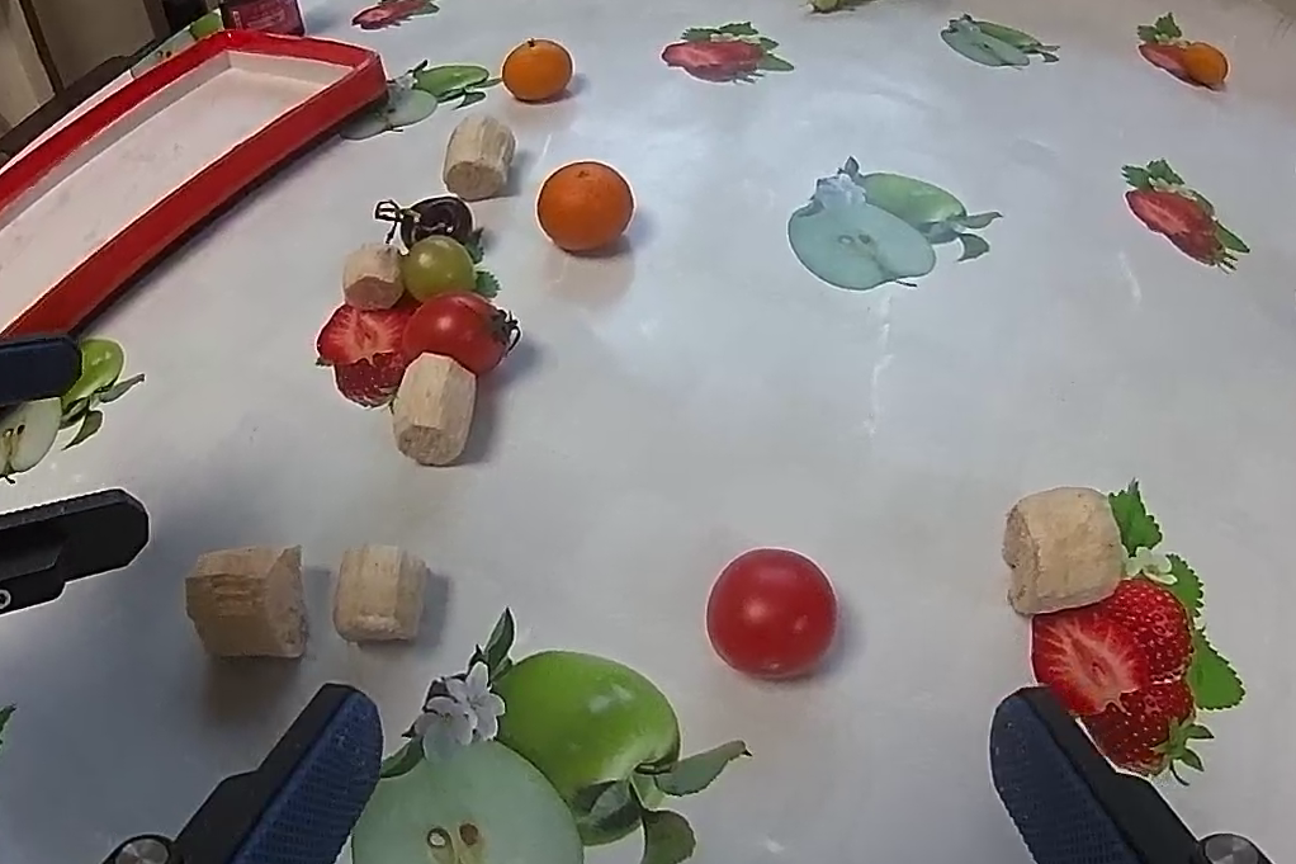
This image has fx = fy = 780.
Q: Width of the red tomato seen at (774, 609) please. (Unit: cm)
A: Roughly 3.2 cm.
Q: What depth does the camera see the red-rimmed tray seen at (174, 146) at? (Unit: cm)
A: The depth is 37.0 cm.
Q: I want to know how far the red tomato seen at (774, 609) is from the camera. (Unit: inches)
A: Looks like 7.2 in.
